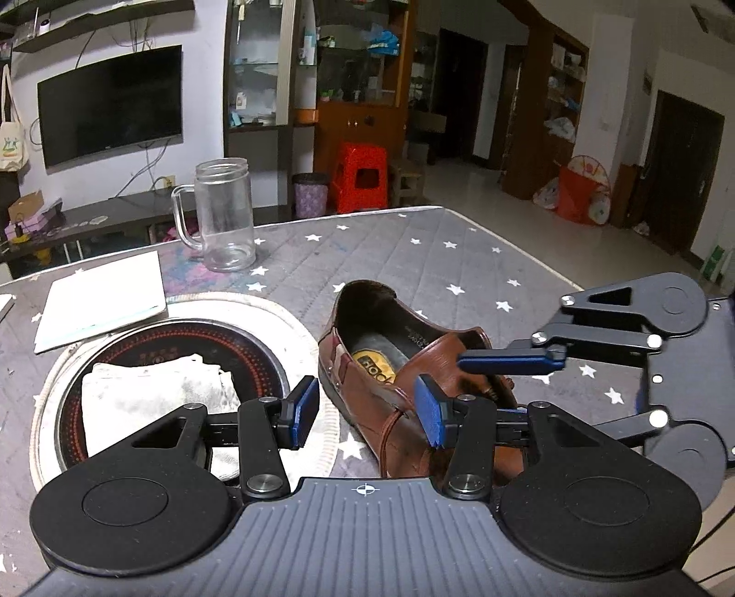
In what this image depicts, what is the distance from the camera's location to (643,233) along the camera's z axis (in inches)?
126.17

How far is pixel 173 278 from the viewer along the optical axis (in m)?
0.403

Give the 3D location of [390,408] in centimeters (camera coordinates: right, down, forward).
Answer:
(1.5, 6.3, 19.4)

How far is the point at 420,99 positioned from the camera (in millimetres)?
3819

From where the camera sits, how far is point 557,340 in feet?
0.509

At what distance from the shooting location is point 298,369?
30.2cm

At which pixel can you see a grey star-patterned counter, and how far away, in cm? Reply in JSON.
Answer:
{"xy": [414, 248], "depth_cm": 52.8}

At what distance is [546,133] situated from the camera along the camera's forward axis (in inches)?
121.36

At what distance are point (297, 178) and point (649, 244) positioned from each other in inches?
154.95

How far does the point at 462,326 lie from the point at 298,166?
2098 mm

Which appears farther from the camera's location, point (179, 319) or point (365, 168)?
point (365, 168)

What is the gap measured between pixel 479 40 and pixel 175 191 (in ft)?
16.172

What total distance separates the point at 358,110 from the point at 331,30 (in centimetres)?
67.3

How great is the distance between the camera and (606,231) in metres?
3.032

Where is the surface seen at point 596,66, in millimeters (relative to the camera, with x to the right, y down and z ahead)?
(2640, -2688, 2542)

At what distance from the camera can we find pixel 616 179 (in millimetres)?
3007

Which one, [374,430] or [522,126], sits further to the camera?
[522,126]

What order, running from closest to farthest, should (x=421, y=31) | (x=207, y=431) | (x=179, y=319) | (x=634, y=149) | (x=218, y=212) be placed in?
(x=207, y=431)
(x=179, y=319)
(x=218, y=212)
(x=634, y=149)
(x=421, y=31)
